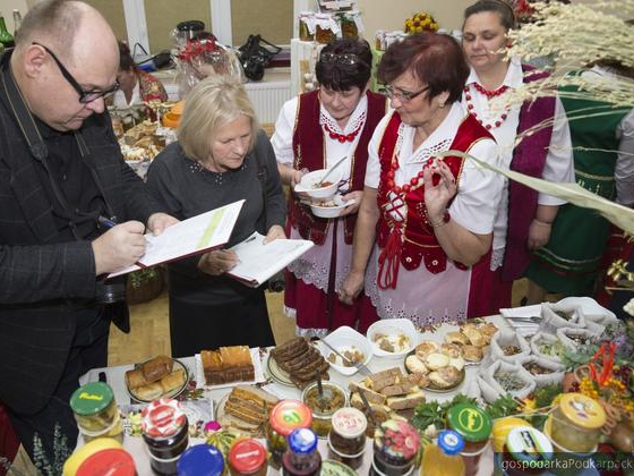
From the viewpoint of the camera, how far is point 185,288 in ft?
6.86

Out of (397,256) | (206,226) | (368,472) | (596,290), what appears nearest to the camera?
(368,472)

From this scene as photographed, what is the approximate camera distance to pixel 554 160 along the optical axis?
89.3 inches

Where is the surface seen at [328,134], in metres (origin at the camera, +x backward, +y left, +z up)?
(-2.34, -0.05, 0.48)

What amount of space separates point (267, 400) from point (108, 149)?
0.98 metres

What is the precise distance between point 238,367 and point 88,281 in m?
0.49

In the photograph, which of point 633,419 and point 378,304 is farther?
point 378,304

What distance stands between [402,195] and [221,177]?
697 mm

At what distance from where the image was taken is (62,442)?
109 cm

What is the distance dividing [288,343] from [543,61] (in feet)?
8.22

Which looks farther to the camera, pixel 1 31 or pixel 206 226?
pixel 1 31

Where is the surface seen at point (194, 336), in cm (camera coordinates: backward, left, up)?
(-218, 53, -42)

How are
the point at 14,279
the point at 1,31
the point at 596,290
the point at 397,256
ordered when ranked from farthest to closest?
the point at 1,31 → the point at 596,290 → the point at 397,256 → the point at 14,279

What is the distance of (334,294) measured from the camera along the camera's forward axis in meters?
2.56

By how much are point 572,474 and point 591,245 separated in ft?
6.28

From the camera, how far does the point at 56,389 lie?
165cm

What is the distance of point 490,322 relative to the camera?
5.76 ft

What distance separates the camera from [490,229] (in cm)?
180

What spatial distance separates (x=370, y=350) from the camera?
5.29 feet

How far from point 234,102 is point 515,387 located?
1317mm

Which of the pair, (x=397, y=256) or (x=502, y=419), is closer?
(x=502, y=419)

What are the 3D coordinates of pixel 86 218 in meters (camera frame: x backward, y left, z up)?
(-1.53, 0.70, 0.06)

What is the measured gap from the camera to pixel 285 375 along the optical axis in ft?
4.97
